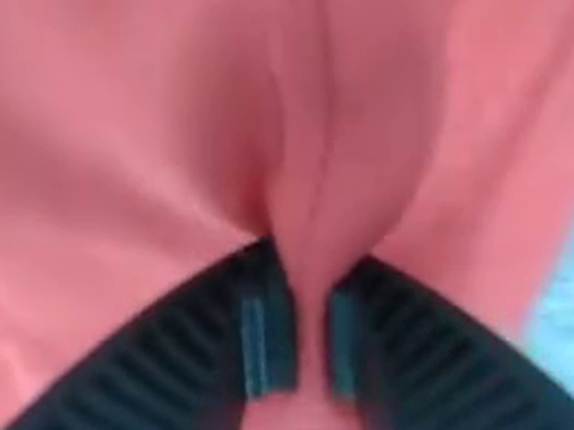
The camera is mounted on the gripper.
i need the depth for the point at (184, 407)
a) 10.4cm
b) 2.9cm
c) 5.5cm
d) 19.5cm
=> a) 10.4cm
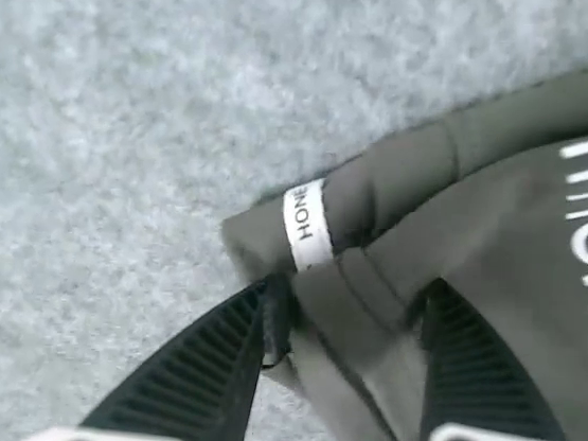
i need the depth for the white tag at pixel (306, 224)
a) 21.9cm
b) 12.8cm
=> b) 12.8cm
